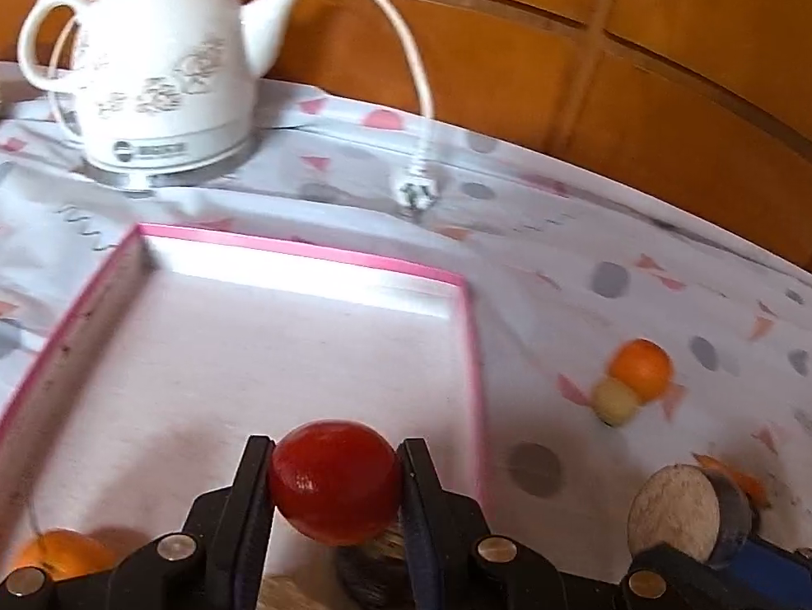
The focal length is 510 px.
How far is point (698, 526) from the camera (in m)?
0.11
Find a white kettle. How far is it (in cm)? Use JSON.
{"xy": [170, 57], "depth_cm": 29.9}
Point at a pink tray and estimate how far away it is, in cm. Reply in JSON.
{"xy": [203, 340], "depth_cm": 25.0}
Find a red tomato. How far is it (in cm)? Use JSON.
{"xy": [335, 477], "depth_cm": 10.1}
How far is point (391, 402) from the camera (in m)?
0.23
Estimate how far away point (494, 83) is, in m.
0.42
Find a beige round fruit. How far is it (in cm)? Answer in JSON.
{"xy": [614, 399], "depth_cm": 23.8}
